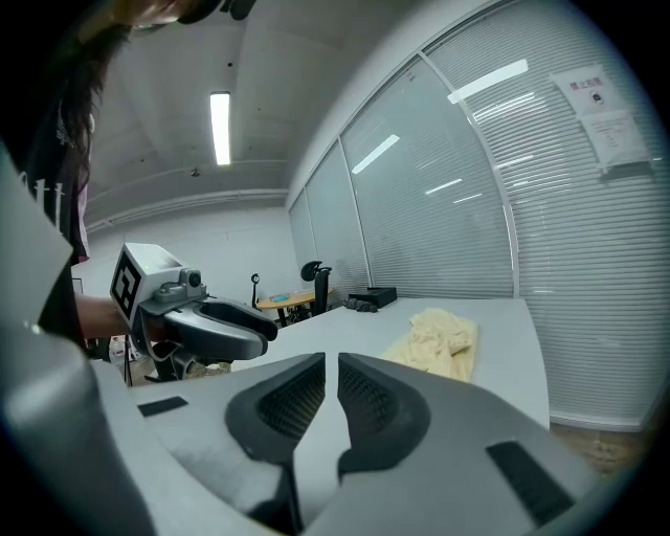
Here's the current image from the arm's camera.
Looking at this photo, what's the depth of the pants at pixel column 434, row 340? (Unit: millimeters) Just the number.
350
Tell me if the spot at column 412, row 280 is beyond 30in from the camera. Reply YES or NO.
YES
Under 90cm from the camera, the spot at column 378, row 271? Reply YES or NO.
NO
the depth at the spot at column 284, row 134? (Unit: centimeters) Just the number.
232.9
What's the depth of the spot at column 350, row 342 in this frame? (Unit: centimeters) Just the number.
55.6
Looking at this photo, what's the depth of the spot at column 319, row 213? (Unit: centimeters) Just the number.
207.5
